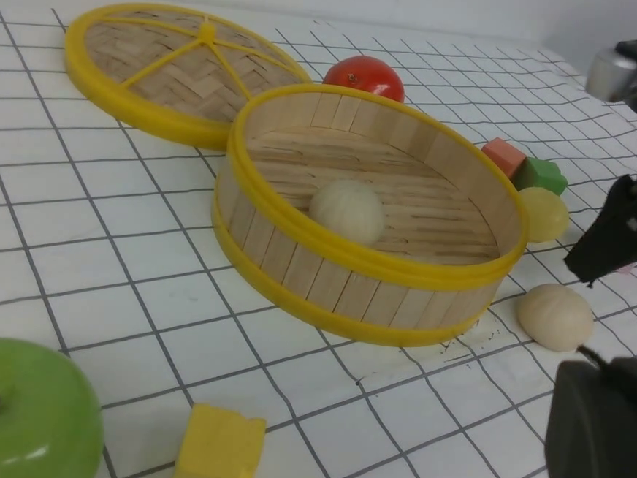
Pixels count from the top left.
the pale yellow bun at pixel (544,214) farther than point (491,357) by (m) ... 0.119
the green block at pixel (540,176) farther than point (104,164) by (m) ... 0.131
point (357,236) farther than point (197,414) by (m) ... 0.122
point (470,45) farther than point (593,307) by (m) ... 0.414
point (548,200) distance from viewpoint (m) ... 0.570
